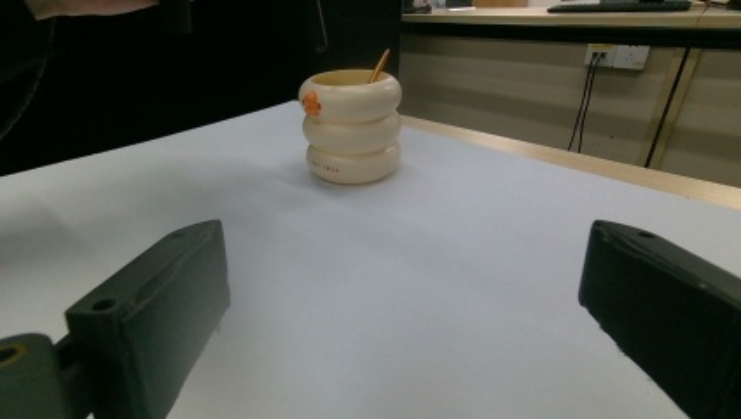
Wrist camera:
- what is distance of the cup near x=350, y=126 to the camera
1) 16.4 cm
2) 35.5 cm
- 2)
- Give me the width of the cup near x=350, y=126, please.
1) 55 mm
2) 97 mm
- 2)
